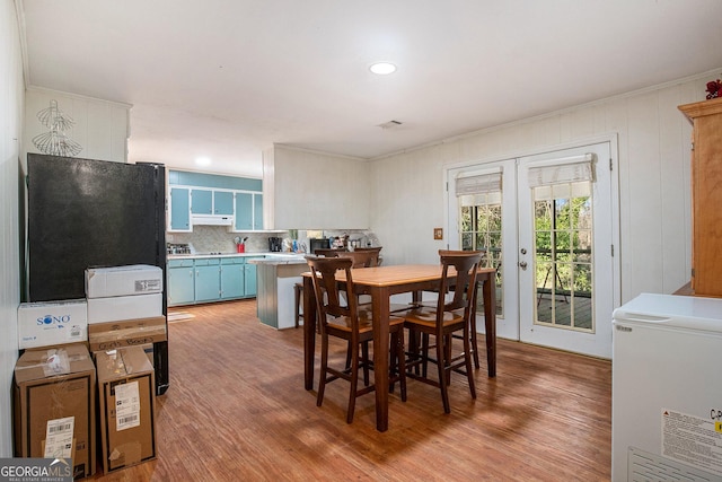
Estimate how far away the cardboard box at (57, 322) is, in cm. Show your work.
Edges: (17, 326), (87, 322)
Actual span ≈ 39.7 cm
Apparent span = √((87 − 17)² + (326 − 322)²) = 70 px
Focal length ≈ 370 px
Distance = focal length × actual span / apparent span = 370 × 39.7 / 70 = 209.8 cm
